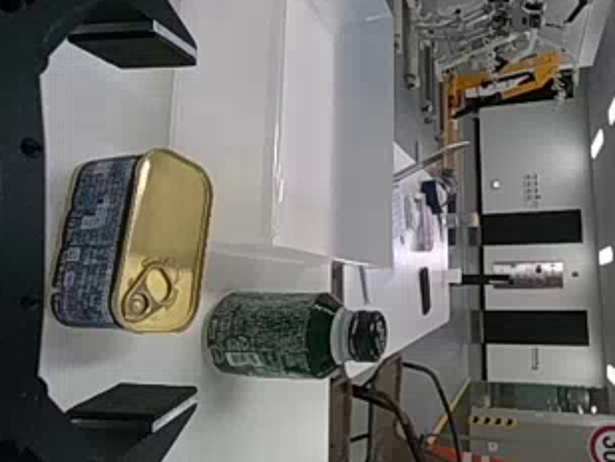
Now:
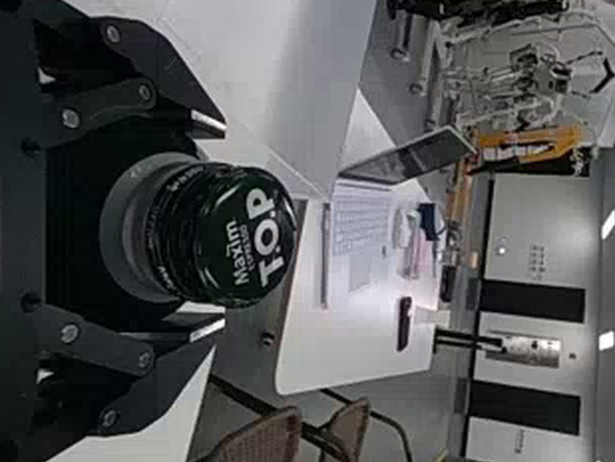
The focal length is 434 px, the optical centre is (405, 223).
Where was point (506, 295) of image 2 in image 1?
[506, 227]
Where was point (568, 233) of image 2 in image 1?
[558, 158]
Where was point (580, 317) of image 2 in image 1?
[578, 237]
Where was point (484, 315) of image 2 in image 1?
[487, 249]
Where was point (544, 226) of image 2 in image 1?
[534, 155]
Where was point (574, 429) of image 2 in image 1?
[584, 339]
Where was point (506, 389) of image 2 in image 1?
[517, 314]
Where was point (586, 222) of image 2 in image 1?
[574, 143]
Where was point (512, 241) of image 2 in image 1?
[505, 175]
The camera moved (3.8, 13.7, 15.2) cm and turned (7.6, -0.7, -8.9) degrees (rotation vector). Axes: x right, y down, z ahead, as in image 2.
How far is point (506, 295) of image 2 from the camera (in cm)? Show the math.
Same point in image 1: (506, 227)
Lens distortion: small
Without the rotation = (506, 227) rotated by (-7.6, 0.7, 8.9) degrees = (507, 301)
Disparity in y = 301 − 295 = 6 px, too small to triangulate
Depth ≈ 749.8 cm
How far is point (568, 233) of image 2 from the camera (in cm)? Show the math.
Same point in image 1: (558, 158)
Lens distortion: small
Without the rotation = (558, 158) rotated by (-7.6, 0.7, 8.9) degrees = (567, 240)
Disparity in y = 240 − 233 = 7 px, too small to triangulate
Depth ≈ 751.8 cm
